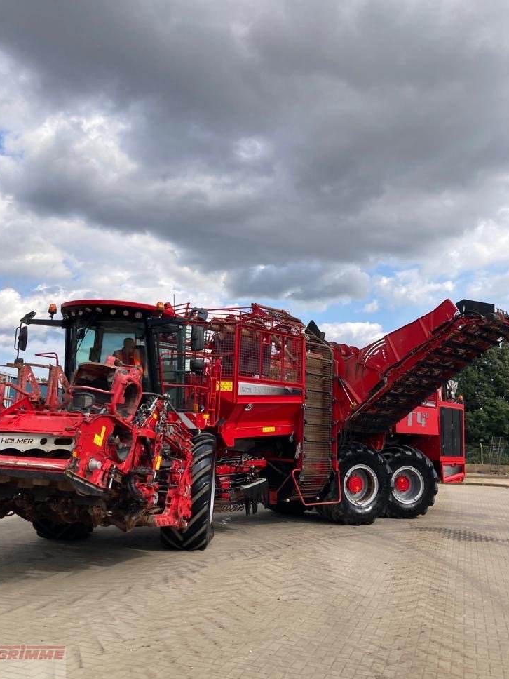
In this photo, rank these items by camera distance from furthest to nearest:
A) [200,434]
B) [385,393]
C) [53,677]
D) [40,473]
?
[385,393], [200,434], [40,473], [53,677]

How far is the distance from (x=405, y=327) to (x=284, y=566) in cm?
500

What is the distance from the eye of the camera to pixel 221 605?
17.9 feet

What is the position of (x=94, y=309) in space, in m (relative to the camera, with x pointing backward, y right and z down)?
(-7.75, -2.01, -0.37)

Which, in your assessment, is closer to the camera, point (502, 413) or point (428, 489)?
point (428, 489)

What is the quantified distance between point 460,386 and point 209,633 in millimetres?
37273

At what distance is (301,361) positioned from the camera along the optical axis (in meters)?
10.2

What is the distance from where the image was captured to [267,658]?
4268mm

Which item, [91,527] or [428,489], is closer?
[91,527]

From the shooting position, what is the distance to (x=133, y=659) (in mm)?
4201

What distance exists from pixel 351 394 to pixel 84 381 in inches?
214

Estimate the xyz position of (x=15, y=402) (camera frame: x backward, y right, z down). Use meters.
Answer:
(-6.46, -2.51, 0.66)

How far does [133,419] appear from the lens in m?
6.23

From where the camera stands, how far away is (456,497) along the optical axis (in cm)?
1720

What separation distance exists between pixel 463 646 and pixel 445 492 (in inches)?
603

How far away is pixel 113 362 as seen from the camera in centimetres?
668

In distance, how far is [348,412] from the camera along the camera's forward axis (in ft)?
35.7

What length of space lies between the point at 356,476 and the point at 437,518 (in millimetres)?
2310

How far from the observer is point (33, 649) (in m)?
4.32

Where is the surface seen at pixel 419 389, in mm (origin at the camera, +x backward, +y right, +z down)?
(-11157, 2972, 905)

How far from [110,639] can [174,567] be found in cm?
223

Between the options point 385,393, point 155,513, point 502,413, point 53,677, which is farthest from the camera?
point 502,413

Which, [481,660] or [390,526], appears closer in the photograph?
[481,660]
